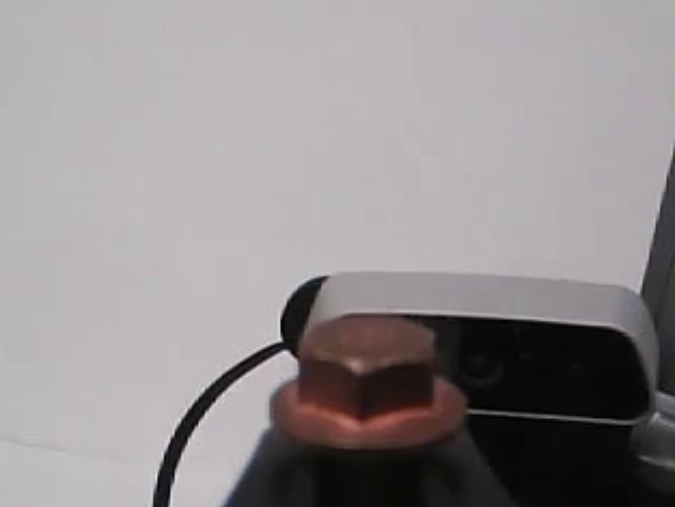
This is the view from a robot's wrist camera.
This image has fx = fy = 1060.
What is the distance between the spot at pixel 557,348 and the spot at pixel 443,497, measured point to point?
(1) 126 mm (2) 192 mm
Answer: 1
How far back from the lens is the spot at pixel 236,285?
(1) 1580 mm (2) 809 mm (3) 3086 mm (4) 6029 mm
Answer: 2
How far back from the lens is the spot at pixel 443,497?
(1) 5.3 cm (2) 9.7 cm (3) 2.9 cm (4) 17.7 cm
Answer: 2
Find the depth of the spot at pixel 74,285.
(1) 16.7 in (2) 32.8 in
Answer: 2
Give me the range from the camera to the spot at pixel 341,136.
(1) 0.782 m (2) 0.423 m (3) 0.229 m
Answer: 1
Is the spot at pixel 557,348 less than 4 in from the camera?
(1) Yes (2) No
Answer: 2
